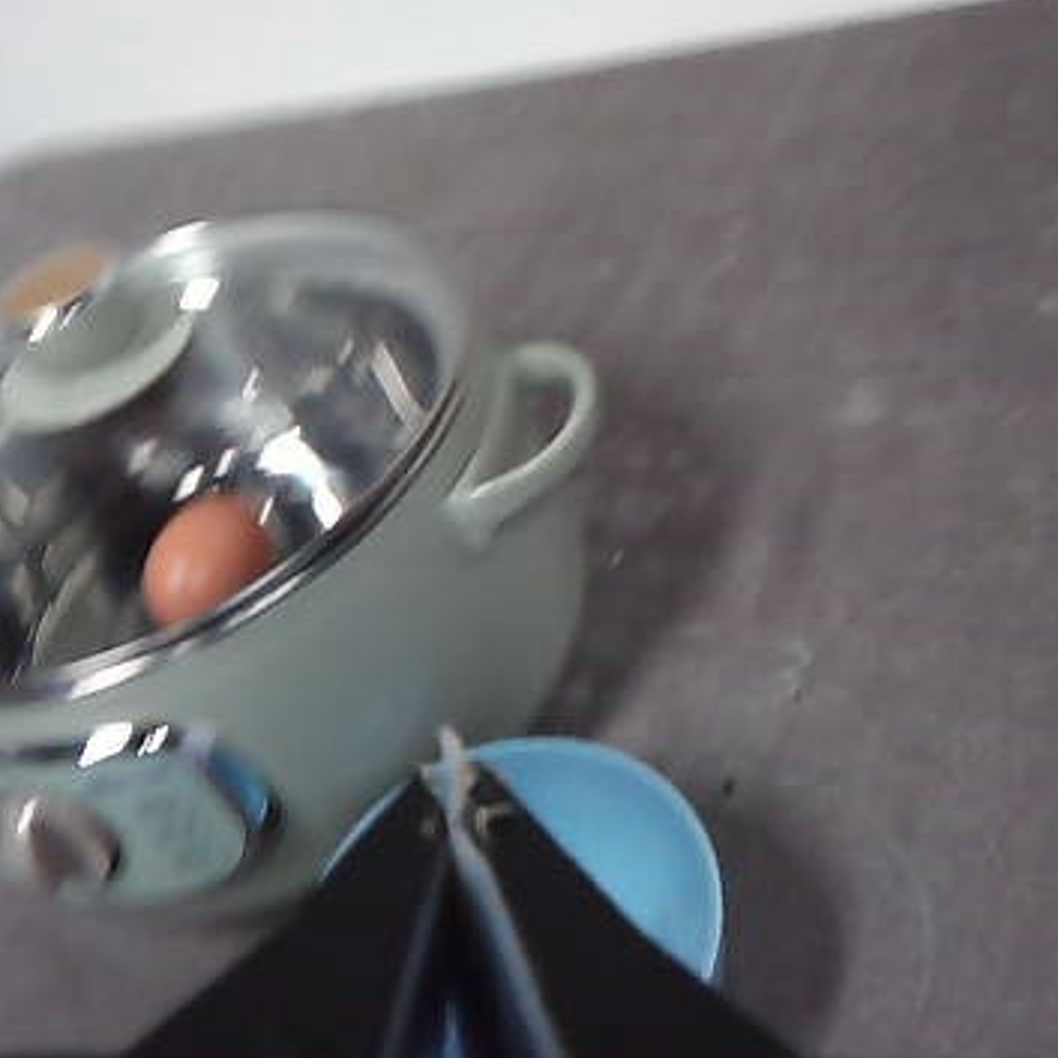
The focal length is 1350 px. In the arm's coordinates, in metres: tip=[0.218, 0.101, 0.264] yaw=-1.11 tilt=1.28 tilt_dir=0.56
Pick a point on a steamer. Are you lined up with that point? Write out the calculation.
Steamer: pixel (346, 669)
Spot straight below the gripper: below the picture
Error right in the picture ≈ -0.077 m
Error up in the picture ≈ 0.186 m
Picture right, in the arm's axes = (cos(yaw), sin(yaw)) = (cos(-1.11), sin(-1.11)) = (0.445, -0.896)
Picture up, in the arm's axes = (-sin(yaw), cos(yaw)) = (0.896, 0.445)
Move = error right * picture right + error up * picture up = -0.077 * (0.445, -0.896) + 0.186 * (0.896, 0.445) = (0.132, 0.152) m
New position = tip + move = (0.218, 0.101) + (0.132, 0.152) = (0.350, 0.253) m
Length of the move = sqrt(0.132^2 + 0.152^2) = 0.201 m
Lined up (within 0.02 m)? 0.201 >= 0.02, so no
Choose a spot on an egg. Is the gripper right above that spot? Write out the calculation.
Egg: pixel (214, 555)
Spot straight below the gripper: below the picture
Error right in the picture ≈ -0.138 m
Error up in the picture ≈ 0.275 m
Picture right, in the arm's axes = (cos(yaw), sin(yaw)) = (cos(-1.11), sin(-1.11)) = (0.445, -0.896)
Picture up, in the arm's axes = (-sin(yaw), cos(yaw)) = (0.896, 0.445)
Move = error right * picture right + error up * picture up = -0.138 * (0.445, -0.896) + 0.275 * (0.896, 0.445) = (0.185, 0.246) m
New position = tip + move = (0.218, 0.101) + (0.185, 0.246) = (0.403, 0.347) m
Length of the move = sqrt(0.185^2 + 0.246^2) = 0.308 m
Lined up (within 0.02 m)? 0.308 >= 0.02, so no
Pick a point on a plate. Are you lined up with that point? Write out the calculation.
Plate: pixel (627, 849)
Spot straight below the gripper: below the picture
Error right in the picture ≈ -0.015 m
Error up in the picture ≈ 0.161 m
Picture right, in the arm's axes = (cos(yaw), sin(yaw)) = (cos(-1.11), sin(-1.11)) = (0.445, -0.896)
Picture up, in the arm's axes = (-sin(yaw), cos(yaw)) = (0.896, 0.445)
Move = error right * picture right + error up * picture up = -0.015 * (0.445, -0.896) + 0.161 * (0.896, 0.445) = (0.138, 0.085) m
New position = tip + move = (0.218, 0.101) + (0.138, 0.085) = (0.356, 0.186) m
Length of the move = sqrt(0.138^2 + 0.085^2) = 0.162 m
Lined up (within 0.02 m)? 0.162 >= 0.02, so no
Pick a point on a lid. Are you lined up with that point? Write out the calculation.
Lid: pixel (148, 442)
Spot straight below the gripper: below the picture
Error right in the picture ≈ -0.171 m
Error up in the picture ≈ 0.342 m
Picture right, in the arm's axes = (cos(yaw), sin(yaw)) = (cos(-1.11), sin(-1.11)) = (0.445, -0.896)
Picture up, in the arm's axes = (-sin(yaw), cos(yaw)) = (0.896, 0.445)
Move = error right * picture right + error up * picture up = -0.171 * (0.445, -0.896) + 0.342 * (0.896, 0.445) = (0.230, 0.305) m
New position = tip + move = (0.218, 0.101) + (0.230, 0.305) = (0.448, 0.406) m
Length of the move = sqrt(0.230^2 + 0.305^2) = 0.382 m
Lined up (within 0.02 m)? 0.382 >= 0.02, so no
